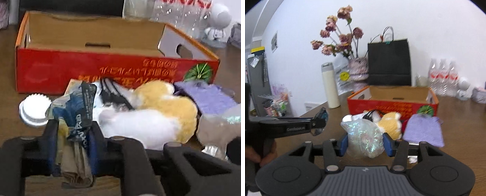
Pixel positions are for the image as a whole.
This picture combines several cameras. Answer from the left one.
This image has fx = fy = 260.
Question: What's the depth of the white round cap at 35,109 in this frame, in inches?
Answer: 12 inches.

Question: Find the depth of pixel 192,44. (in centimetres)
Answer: 50 centimetres.

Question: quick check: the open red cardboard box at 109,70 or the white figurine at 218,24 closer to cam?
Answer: The open red cardboard box.

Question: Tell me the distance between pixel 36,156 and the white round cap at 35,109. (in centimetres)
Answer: 21 centimetres.

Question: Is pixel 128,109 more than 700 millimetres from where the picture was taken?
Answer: No.

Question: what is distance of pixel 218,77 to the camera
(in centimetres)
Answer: 54 centimetres.

